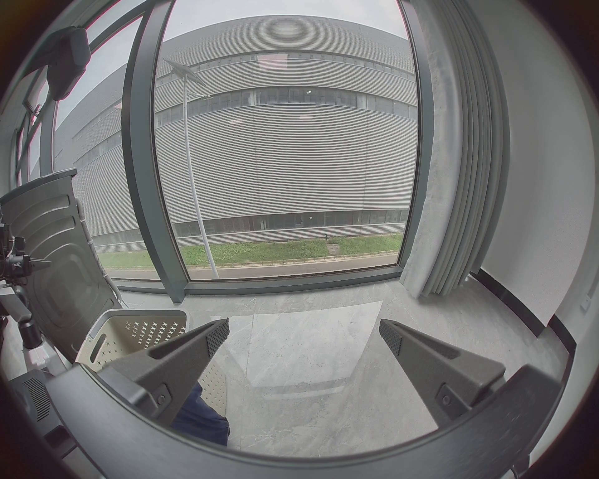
Less than 60 centimeters between the lens and point x=314, y=322? Reply YES or NO. NO
Guess how far point x=238, y=171 is from the lens. approx. 70.2 centimeters
Depth reading at point x=196, y=210? approx. 74.8 centimeters
Depth estimate for point x=299, y=297, please. approx. 88.2 centimeters
